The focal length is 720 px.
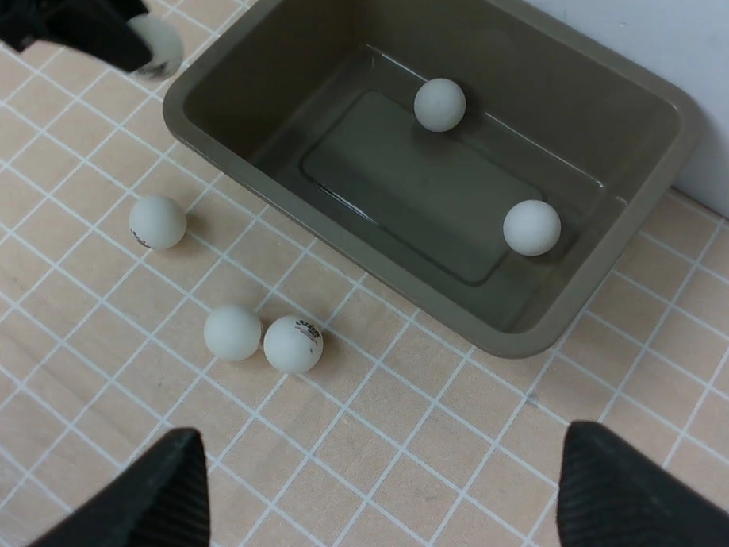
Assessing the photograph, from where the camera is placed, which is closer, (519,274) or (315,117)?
(519,274)

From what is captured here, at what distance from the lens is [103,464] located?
477 millimetres

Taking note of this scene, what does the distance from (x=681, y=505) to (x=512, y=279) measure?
44.9 centimetres

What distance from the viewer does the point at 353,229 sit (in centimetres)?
54.8

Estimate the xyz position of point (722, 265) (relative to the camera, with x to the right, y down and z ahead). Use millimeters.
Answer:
(264, -6, 535)

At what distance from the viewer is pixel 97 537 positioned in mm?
81

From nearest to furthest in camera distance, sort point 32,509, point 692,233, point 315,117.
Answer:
1. point 32,509
2. point 692,233
3. point 315,117

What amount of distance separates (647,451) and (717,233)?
180 millimetres

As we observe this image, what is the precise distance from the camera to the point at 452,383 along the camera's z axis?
1.634ft

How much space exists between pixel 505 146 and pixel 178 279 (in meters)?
0.276

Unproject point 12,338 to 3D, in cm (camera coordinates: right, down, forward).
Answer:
(-25.2, 4.7, 51.4)

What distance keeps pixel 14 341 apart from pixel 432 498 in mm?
314

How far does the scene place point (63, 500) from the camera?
468mm

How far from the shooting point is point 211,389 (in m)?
0.497

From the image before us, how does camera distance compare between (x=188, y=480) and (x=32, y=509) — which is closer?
(x=188, y=480)

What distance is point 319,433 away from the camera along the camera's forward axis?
485 millimetres

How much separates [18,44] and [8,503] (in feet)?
0.963

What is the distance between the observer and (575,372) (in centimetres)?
50.1

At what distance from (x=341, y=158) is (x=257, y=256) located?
4.18 inches

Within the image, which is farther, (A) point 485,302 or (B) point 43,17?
(A) point 485,302

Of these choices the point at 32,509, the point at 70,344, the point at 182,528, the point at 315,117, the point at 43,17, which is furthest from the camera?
the point at 315,117

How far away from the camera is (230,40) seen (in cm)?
51.1

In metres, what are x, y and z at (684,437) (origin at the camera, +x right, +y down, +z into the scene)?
(0.214, 0.110, 0.483)
